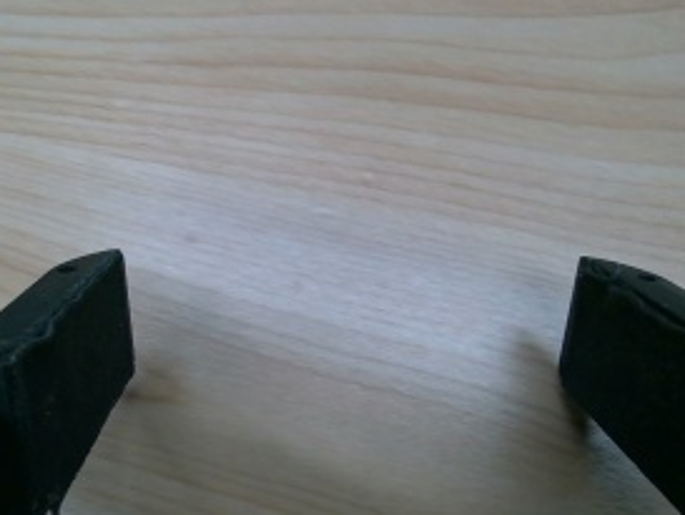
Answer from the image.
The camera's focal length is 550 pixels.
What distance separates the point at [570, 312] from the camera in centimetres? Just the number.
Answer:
9.0
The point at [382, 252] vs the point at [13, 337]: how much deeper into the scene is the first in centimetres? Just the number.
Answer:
5.5
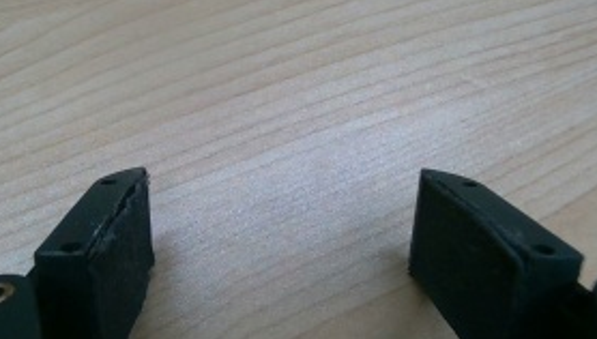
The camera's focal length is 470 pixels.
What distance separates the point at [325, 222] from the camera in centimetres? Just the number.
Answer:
11.4
